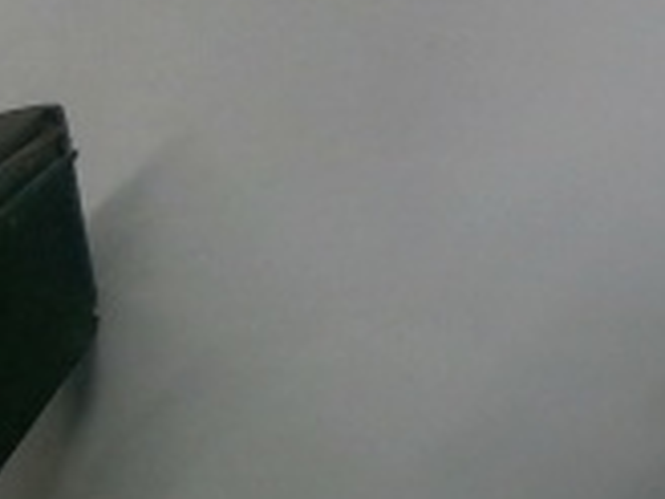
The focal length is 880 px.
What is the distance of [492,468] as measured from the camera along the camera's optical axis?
0.099 meters

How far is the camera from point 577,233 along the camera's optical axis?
106mm

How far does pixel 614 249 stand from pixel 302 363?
4.0cm

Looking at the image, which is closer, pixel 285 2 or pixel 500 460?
pixel 500 460

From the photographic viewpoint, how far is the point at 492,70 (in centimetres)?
11.4

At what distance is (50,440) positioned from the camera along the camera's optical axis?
9.1cm

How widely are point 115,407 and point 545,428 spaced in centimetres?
4.6

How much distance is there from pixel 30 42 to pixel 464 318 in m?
0.068

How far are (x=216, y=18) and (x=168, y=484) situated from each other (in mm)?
59

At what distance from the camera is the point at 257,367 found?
0.346ft

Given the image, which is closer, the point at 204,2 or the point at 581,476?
the point at 581,476

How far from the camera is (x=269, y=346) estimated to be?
4.17 inches

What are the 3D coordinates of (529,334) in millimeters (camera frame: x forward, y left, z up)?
(103, -23, -10)

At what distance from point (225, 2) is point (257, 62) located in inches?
0.42

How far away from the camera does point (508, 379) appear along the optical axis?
0.335ft

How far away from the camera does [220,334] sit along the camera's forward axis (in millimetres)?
107

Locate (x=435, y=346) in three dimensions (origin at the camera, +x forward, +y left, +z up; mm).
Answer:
(104, -12, -11)

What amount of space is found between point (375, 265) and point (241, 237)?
0.055 feet

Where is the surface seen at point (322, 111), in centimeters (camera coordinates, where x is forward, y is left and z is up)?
(11.4, 0.1, 1.8)

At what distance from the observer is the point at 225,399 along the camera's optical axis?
10.5 cm
